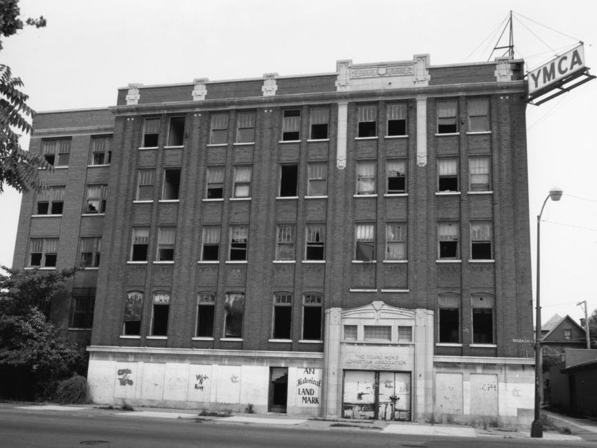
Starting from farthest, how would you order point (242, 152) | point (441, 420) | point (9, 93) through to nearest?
point (242, 152)
point (441, 420)
point (9, 93)

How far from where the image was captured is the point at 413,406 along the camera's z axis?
32470 millimetres

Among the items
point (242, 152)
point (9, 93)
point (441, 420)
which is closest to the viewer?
point (9, 93)

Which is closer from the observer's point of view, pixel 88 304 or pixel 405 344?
pixel 405 344

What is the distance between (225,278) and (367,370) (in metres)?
9.85

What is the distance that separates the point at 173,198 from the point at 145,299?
21.8 feet

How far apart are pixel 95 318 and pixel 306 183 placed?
1523 cm

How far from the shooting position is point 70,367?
38.2 m

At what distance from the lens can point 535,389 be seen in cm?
2805

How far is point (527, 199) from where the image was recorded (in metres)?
34.4

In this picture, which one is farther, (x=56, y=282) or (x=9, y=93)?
(x=56, y=282)

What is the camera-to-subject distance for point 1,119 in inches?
366

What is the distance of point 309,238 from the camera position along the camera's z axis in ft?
120

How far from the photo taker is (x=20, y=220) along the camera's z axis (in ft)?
141

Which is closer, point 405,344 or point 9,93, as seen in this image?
point 9,93

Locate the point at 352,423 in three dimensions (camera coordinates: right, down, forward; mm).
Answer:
(2546, 9485, 29810)

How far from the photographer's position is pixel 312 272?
36.0 meters

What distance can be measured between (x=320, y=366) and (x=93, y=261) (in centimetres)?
1701

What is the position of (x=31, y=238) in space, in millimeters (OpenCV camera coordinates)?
(-18174, 1005, 42531)

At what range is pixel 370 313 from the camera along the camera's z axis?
3411 centimetres

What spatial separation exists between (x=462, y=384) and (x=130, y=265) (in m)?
20.7

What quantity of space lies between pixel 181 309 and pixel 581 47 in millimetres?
26685

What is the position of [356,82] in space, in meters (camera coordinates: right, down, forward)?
(3.52, -8.51, 37.79)
